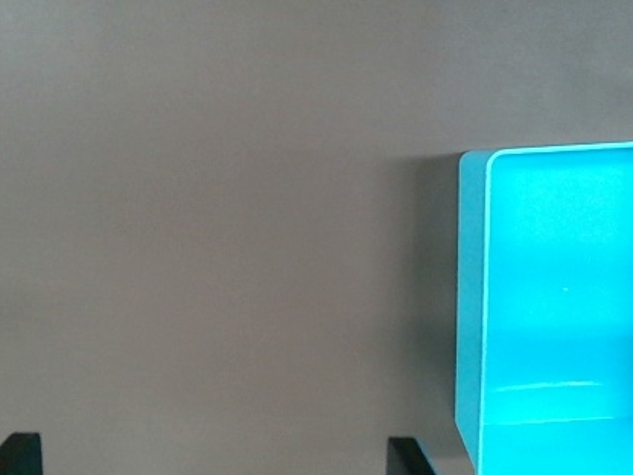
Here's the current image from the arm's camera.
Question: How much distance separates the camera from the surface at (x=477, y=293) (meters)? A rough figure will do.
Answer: ~0.55m.

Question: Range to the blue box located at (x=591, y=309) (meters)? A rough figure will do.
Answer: ~0.65m.

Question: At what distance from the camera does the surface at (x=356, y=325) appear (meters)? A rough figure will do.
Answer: ~0.63m.

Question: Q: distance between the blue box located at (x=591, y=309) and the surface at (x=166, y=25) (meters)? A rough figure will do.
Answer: ~0.52m.

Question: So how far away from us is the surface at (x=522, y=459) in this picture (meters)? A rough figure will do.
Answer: ~0.61m.

